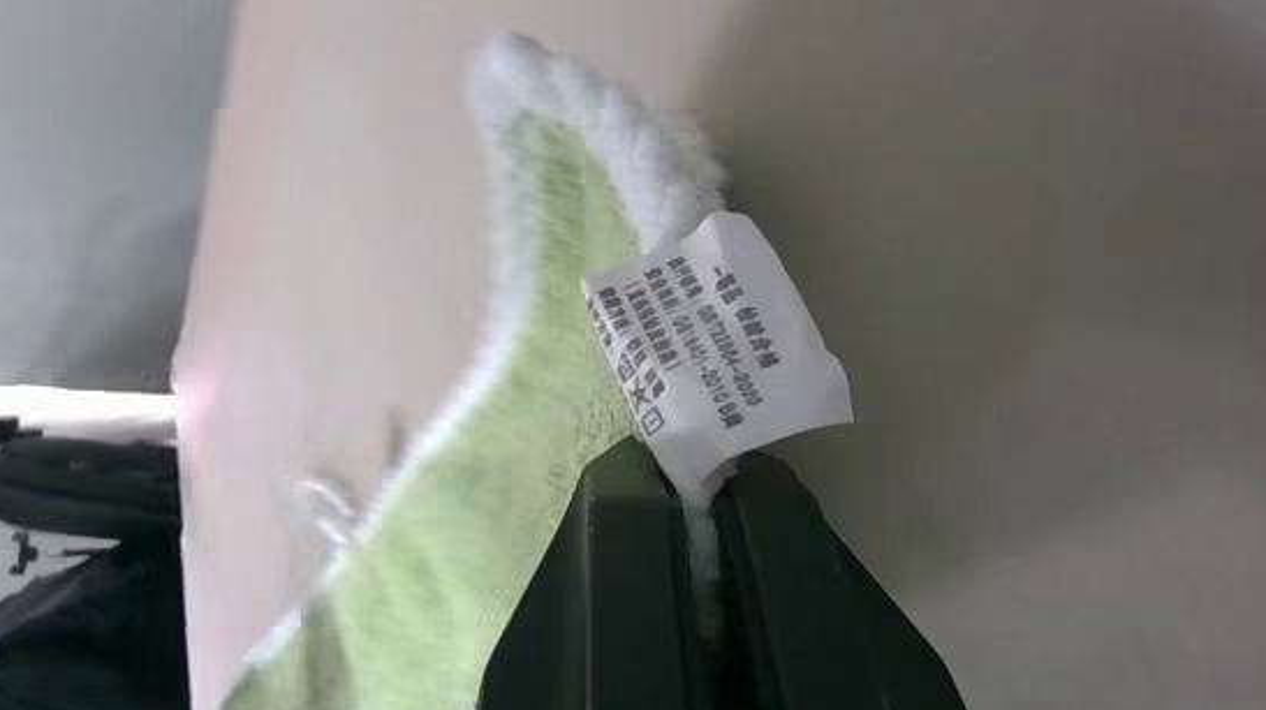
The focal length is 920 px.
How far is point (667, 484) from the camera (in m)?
0.080
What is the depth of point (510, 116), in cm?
12.9
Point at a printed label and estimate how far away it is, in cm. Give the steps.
Location: (718, 345)
Edges: (630, 404), (804, 303)
Apparent span = sqrt((804 - 630)^2 + (404 - 303)^2) = 201 px
Physical span: about 1.8 cm
Distance = focal length * physical span / apparent span = 920 * 1.8 / 201 = 8.2 cm
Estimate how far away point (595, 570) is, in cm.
6.9
